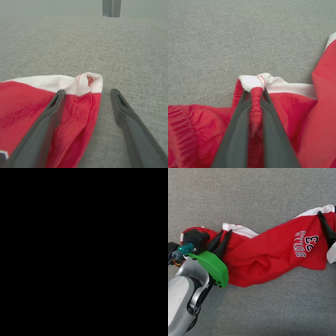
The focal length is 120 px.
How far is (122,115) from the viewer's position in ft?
0.261

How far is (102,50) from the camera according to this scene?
14.1cm

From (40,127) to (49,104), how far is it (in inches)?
0.82

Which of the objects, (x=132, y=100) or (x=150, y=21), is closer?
(x=132, y=100)

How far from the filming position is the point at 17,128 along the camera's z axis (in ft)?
0.270

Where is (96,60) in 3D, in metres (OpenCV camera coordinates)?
(0.015, -0.027, 0.131)

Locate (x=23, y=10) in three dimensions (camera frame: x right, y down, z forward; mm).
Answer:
(-334, -409, 624)

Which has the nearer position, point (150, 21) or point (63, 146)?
point (63, 146)

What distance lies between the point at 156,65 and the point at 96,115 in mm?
84

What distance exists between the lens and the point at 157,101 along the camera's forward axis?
93mm

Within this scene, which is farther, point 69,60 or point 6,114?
point 69,60

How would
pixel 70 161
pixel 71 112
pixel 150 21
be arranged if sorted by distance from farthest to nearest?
pixel 150 21 > pixel 71 112 > pixel 70 161

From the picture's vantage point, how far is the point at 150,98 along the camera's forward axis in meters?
0.096

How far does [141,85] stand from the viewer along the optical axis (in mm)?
105

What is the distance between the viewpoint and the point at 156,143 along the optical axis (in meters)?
0.060

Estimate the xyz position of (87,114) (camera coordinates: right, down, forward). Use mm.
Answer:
(3, 23, 86)

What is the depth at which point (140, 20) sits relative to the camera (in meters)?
0.184

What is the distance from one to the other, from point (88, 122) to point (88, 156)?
0.85 inches

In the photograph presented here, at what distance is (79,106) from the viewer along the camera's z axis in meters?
0.092

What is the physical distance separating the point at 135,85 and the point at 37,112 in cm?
8.8

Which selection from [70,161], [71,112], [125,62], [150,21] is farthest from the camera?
[150,21]

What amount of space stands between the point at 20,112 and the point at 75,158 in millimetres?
54

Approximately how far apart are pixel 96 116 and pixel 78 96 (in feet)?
0.071
